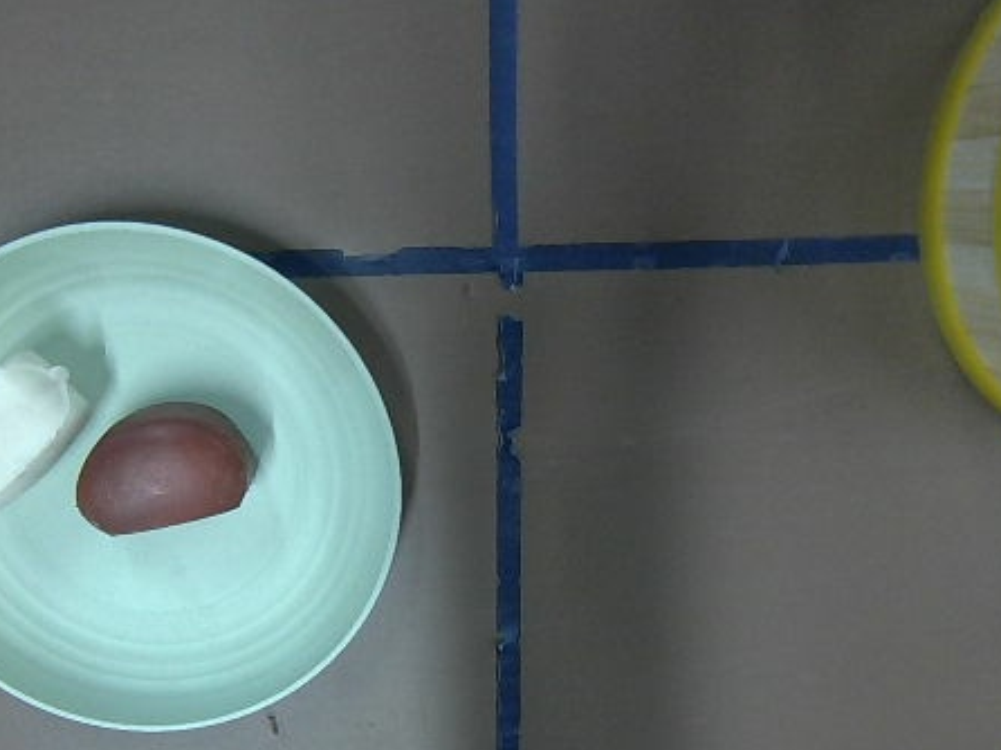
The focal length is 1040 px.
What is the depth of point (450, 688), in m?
0.453
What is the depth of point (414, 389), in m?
0.414
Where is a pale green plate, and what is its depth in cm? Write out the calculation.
Pixel: (187, 627)
Endpoints: (135, 225), (135, 728)
Size in the image = 728 − 225 = 503 px
Real size ≈ 19.9 cm
Depth = focal length × real size ÷ size in the image = 1040 × 19.9 ÷ 503 = 41.1 cm
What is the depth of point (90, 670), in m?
0.431
